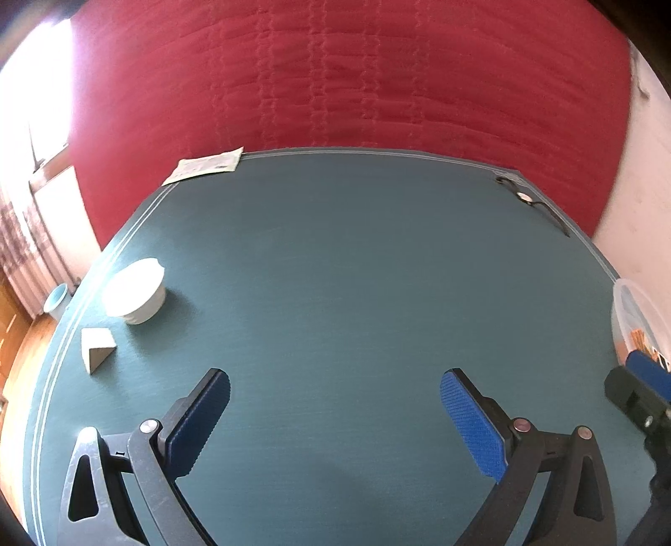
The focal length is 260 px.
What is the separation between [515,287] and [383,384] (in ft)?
0.537

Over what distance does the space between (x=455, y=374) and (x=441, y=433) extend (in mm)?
53

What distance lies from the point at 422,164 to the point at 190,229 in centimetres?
38.3

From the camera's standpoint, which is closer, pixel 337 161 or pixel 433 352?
pixel 433 352

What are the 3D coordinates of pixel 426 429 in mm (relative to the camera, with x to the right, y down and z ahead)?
(50, 75, 125)

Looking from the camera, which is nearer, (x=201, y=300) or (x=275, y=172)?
(x=201, y=300)

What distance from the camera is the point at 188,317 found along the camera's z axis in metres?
0.174

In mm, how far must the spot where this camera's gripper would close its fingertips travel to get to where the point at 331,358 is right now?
27

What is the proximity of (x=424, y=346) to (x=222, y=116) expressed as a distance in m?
0.537

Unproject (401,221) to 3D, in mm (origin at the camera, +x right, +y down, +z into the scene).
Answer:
(70, -79, 266)

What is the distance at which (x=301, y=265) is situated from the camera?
0.701 feet

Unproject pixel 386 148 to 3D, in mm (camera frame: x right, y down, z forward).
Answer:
(98, -292, 452)

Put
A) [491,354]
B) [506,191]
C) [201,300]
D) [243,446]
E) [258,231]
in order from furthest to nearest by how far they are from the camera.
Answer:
[506,191], [258,231], [201,300], [491,354], [243,446]

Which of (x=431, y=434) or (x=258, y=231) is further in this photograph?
(x=258, y=231)

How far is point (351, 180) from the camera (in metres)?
0.334

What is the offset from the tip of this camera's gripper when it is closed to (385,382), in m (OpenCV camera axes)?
(0.029, 0.017, 0.015)

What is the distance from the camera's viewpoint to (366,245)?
0.768 feet

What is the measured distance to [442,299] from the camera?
191 millimetres

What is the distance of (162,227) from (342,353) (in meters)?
0.270

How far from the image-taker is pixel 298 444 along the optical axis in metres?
0.120

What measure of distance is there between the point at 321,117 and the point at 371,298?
0.415 meters

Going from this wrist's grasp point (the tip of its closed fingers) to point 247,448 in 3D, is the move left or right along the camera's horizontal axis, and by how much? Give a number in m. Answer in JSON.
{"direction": "left", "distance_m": 0.048}

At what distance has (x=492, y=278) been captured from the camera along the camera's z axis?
20.9 centimetres

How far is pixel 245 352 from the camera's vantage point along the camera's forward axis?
157 mm

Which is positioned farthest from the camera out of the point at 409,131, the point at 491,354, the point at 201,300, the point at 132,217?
the point at 409,131

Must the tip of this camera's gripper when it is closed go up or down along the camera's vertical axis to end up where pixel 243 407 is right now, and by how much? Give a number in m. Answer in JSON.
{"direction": "down", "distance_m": 0.030}

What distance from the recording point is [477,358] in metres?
0.155
